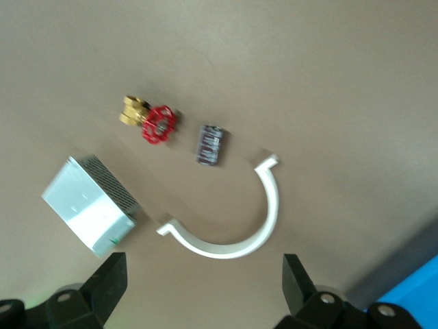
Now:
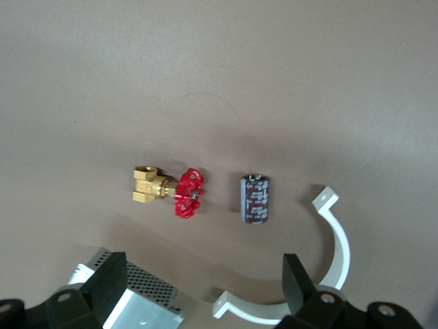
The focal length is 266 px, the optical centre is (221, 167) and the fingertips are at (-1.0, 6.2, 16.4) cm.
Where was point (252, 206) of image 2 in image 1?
[203, 148]
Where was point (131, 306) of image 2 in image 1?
[99, 200]
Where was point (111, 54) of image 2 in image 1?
[132, 2]
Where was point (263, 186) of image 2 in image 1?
[214, 134]
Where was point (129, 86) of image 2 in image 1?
[138, 30]
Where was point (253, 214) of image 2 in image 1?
[202, 156]
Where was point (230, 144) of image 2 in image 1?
[204, 97]
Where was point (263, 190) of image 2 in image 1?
[214, 137]
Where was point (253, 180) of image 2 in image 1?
[211, 128]
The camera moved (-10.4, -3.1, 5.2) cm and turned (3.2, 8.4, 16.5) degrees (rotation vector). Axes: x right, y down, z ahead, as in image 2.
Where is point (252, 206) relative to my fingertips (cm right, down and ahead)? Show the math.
In image 1: (203, 148)
Lens distortion: small
Corrected for the turn = (203, 148) rotated by (-3.2, -8.4, -16.5) degrees = (161, 174)
Parallax in x = 161 - 252 = -91 px
Pixels from centre = 161 - 221 = -60 px
Depth = (focal length * move right - pixels from centre * move ahead) / parallax = (266 * (-10.4) - (-60) * 5.2) / (-91) = (-2766.4 - (-312)) / (-91) = -2454.4 / (-91) = 27.0 cm
Right of the camera = (x - centre x) * depth / focal length = (252 - 221) * 27.0 / 266 = 3.1 cm
Down from the camera = (y - centre y) * depth / focal length = (206 - 167) * 27.0 / 266 = 4.0 cm
From the fingertips = (right, down, depth) - fingertips = (3.1, 4.0, 27.0) - (-1.0, 6.2, 16.4) = (4.1, -2.2, 10.6) cm
Between the fingers? no
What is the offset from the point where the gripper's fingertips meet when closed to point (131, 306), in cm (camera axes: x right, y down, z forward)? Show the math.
In image 1: (99, 200)
Lens distortion: small
Corrected for the turn = (99, 200) rotated by (-3.2, -8.4, -16.5) degrees = (65, 261)
Parallax in x = 65 - 131 = -66 px
Pixels from centre = 65 - 221 = -156 px
Depth = (focal length * move right - pixels from centre * move ahead) / parallax = (266 * (-10.4) - (-156) * 5.2) / (-66) = (-2766.4 - (-811.2)) / (-66) = -1955.2 / (-66) = 29.6 cm
Right of the camera ~ -10.2 cm
Down from the camera ~ 15.5 cm
From the fingertips = (right, down, depth) - fingertips = (-10.2, 15.5, 29.6) - (-1.0, 6.2, 16.4) = (-9.2, 9.3, 13.2) cm
Between the fingers? no
